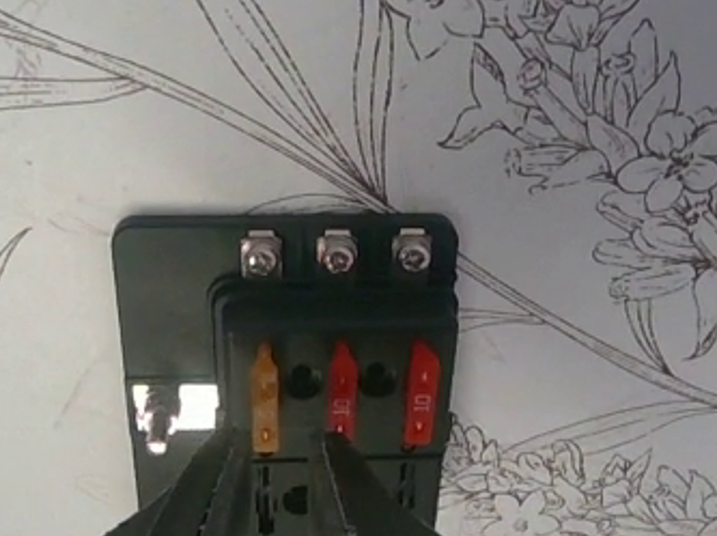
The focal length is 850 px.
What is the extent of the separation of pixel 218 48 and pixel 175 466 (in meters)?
0.09

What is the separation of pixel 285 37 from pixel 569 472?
12.5cm

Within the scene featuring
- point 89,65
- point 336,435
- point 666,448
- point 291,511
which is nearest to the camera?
point 336,435

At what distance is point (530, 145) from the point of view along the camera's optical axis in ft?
0.58

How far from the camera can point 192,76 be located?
0.16 meters

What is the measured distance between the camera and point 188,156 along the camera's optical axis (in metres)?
0.17

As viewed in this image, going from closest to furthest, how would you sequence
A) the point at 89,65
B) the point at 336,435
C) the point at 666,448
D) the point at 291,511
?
the point at 336,435 < the point at 89,65 < the point at 291,511 < the point at 666,448

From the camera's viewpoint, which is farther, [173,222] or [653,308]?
[653,308]

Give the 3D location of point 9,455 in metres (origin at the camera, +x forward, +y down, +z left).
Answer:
(0.191, 0.044, 0.082)

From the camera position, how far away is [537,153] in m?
0.18

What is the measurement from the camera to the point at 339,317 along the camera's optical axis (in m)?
0.17

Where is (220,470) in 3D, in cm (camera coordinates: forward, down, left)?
(11.4, 2.8, 1.9)

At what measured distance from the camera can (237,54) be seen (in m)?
0.16

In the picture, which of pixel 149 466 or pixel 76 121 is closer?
pixel 76 121

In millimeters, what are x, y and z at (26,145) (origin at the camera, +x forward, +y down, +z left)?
(163, -24, 65)

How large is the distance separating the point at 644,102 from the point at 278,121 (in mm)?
72

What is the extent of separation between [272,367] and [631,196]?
0.273 feet

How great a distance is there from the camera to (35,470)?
7.61 inches

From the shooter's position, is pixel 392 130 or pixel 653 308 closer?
pixel 392 130

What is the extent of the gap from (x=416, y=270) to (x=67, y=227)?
7.2cm

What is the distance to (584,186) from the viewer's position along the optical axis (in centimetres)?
18.1

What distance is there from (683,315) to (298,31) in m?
0.11

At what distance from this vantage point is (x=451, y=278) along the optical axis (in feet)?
0.59
